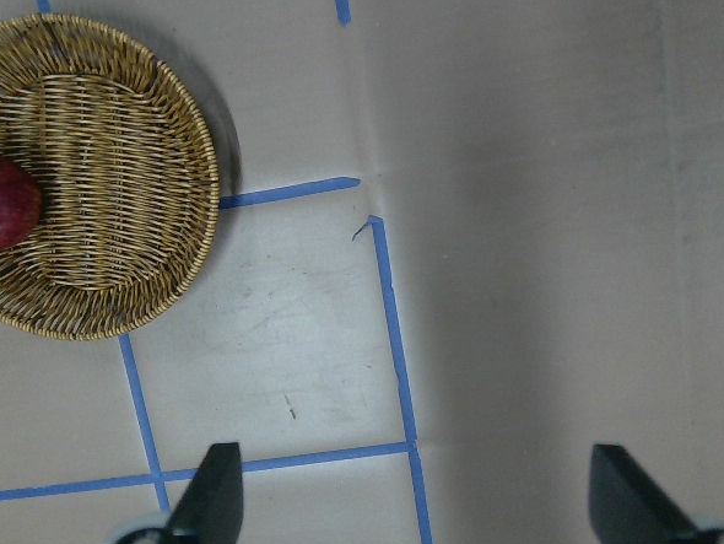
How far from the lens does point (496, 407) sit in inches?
19.72

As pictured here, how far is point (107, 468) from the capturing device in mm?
534

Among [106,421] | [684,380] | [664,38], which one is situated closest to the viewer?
[664,38]

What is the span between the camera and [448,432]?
0.508 meters

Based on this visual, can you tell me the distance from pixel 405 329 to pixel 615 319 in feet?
0.577

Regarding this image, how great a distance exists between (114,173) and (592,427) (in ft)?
1.511

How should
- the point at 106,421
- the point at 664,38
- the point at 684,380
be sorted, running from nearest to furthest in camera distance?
the point at 664,38 → the point at 684,380 → the point at 106,421

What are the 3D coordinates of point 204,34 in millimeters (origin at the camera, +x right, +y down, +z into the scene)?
(-123, -185, 448)

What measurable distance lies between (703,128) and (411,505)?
40.1cm

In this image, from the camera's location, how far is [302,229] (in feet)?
1.566

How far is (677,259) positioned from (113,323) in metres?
0.466

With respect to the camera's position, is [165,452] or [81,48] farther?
[165,452]

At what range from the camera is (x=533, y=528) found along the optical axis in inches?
20.57

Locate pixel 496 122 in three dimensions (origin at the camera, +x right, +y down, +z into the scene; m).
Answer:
(0.106, -0.118, 0.450)

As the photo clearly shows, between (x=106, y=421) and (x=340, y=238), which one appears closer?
(x=340, y=238)

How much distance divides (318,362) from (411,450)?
0.115m

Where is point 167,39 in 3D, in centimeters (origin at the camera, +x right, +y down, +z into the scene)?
(-15.3, -18.3, 45.1)

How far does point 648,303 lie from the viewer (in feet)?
1.561

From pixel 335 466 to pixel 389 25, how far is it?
1.238 ft

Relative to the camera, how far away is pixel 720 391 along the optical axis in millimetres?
490

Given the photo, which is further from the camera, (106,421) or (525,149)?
(106,421)

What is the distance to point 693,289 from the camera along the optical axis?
47.1 cm

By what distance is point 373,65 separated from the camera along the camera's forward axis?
0.446 m
